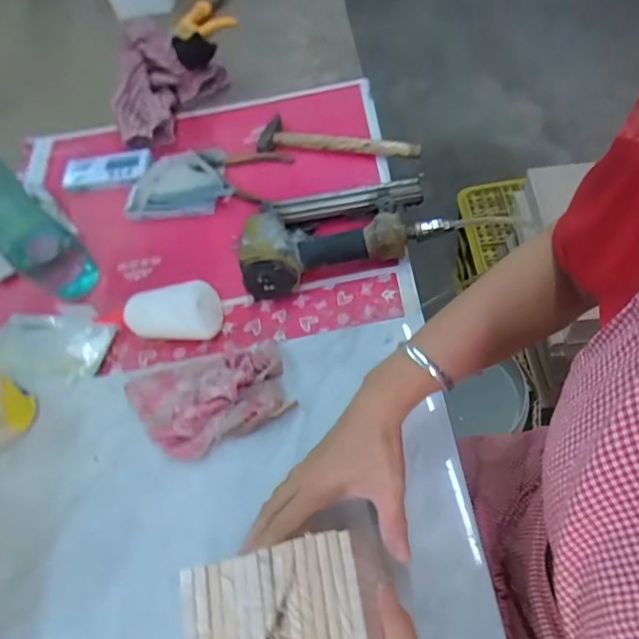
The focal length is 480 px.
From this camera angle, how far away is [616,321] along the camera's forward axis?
235mm

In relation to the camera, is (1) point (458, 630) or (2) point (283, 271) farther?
(2) point (283, 271)

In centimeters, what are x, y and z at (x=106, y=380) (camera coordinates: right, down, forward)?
(-23.0, 7.5, 58.6)

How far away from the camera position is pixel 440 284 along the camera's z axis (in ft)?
5.210

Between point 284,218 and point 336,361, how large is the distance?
22.5cm

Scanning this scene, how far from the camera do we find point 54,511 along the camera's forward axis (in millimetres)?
493

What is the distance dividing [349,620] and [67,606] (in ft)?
0.940

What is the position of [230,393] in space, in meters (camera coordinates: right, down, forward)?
(-0.086, 0.080, 0.505)

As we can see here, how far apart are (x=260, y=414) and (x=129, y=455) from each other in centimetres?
14.3

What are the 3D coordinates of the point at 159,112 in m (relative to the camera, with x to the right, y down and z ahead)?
(-0.228, -0.304, 0.856)

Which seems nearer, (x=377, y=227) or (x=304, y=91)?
(x=377, y=227)

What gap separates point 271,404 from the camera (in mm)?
498

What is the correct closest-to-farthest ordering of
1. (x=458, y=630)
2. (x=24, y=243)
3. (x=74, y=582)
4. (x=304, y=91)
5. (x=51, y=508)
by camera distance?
(x=458, y=630) < (x=74, y=582) < (x=51, y=508) < (x=24, y=243) < (x=304, y=91)

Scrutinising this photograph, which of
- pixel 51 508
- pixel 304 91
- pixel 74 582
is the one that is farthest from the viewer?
pixel 304 91

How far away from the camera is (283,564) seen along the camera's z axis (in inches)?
12.30

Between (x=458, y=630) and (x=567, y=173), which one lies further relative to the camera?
(x=567, y=173)

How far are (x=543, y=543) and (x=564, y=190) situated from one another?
27.08 inches

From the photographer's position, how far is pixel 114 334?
658 mm

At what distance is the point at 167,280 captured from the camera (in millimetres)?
704

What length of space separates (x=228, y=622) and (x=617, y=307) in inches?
12.15

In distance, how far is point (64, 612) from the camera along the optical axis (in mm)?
429

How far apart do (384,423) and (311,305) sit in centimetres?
25.8

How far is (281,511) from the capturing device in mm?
368
